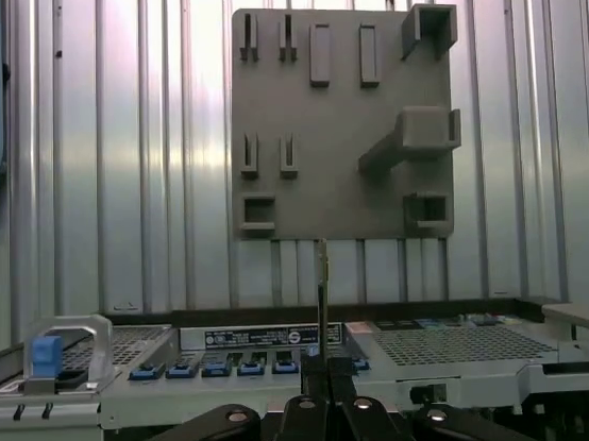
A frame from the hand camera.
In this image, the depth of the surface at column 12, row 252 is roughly 0.384 m.
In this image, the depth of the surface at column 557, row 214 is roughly 0.406 m.
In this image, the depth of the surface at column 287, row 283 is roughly 0.393 m.
